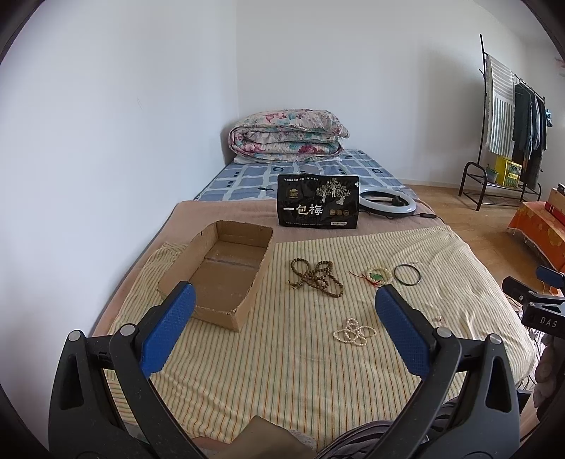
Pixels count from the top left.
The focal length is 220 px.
Prompt: Which one is deeper in the image, the spot at pixel [399, 90] or the spot at pixel [326, 198]?
Response: The spot at pixel [399, 90]

Prompt: What's the camera depth reading for the spot at pixel [242, 216]?
Response: 27.8 in

Prompt: Estimate the distance from the camera to the spot at pixel [352, 167].
Response: 49.3 in

